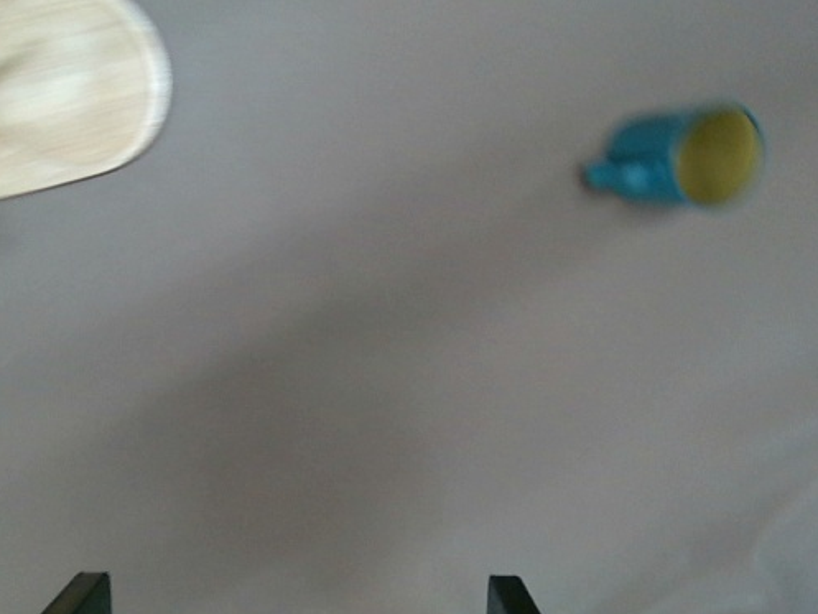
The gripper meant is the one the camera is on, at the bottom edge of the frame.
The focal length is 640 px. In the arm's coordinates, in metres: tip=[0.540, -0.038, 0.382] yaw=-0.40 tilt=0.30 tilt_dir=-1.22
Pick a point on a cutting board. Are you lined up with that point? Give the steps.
Cutting board: pixel (76, 104)
Spot straight below the gripper: (232, 285)
Gap right in the image ≈ -0.103 m
Gap up in the image ≈ 0.141 m
Image right, in the arm's axes = (cos(yaw), sin(yaw)) = (cos(-0.40), sin(-0.40)) = (0.921, -0.389)
Image up, in the arm's axes = (-sin(yaw), cos(yaw)) = (0.389, 0.921)
Move = gap right * image right + gap up * image up = -0.103 * (0.921, -0.389) + 0.141 * (0.389, 0.921) = (-0.040, 0.170) m
Goal = tip + move = (0.540, -0.038) + (-0.040, 0.170) = (0.500, 0.132) m
Distance to move = sqrt((-0.040)^2 + 0.170^2) = 0.175 m
Lined up (within 0.02 m)? 0.175 >= 0.02, so no
